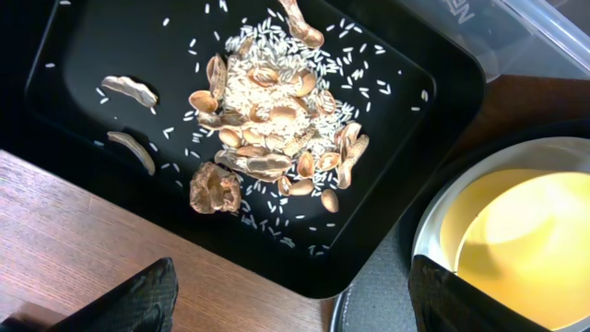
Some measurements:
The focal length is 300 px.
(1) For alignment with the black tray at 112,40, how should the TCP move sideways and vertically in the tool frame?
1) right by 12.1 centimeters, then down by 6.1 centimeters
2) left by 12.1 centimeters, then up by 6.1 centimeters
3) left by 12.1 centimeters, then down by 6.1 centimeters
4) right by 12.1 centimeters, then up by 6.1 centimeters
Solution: 2
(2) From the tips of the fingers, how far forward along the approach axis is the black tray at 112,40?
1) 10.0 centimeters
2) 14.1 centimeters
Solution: 2
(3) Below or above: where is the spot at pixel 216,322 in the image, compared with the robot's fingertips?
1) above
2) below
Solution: 2
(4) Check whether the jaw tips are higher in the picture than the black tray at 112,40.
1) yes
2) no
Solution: 2
